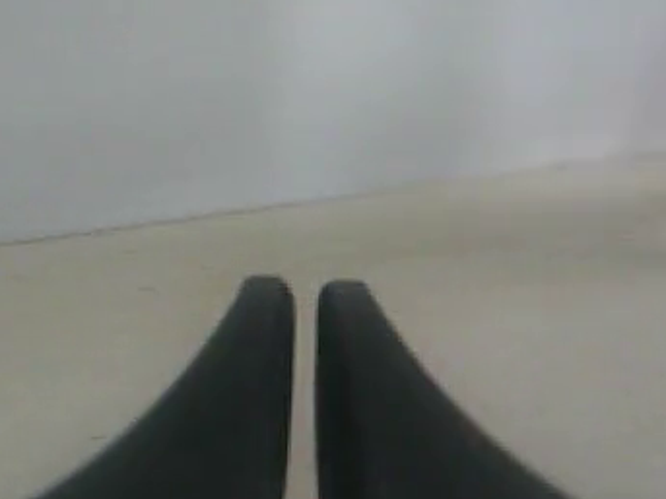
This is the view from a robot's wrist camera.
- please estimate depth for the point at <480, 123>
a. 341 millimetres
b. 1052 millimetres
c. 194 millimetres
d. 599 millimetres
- d. 599 millimetres
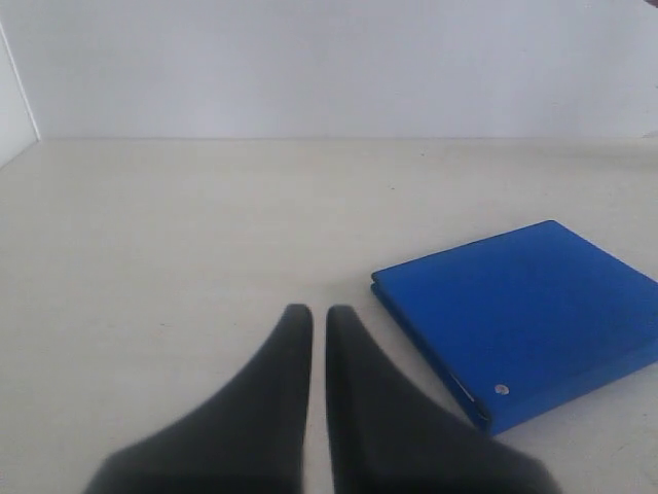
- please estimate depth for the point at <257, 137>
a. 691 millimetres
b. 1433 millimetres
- a. 691 millimetres
